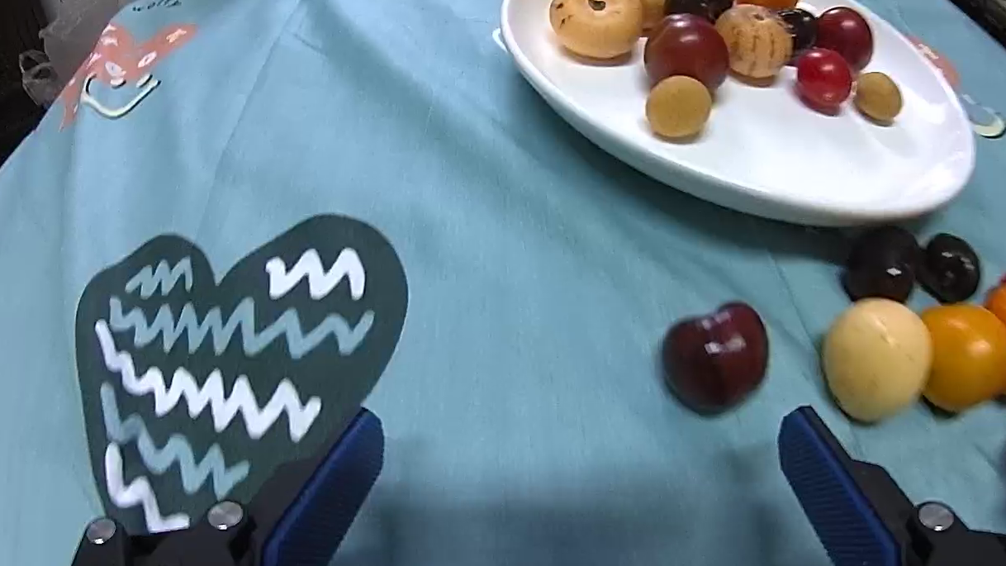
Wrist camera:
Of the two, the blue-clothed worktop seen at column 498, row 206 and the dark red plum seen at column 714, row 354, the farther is the blue-clothed worktop.
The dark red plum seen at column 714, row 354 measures 32 mm across.
